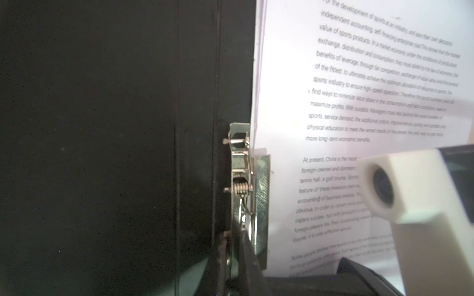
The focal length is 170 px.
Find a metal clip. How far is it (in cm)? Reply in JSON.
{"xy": [249, 189], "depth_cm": 9.1}
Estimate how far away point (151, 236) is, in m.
0.08
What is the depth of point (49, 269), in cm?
6.6
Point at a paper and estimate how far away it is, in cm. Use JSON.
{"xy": [364, 87], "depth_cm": 11.5}
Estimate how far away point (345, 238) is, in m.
0.13
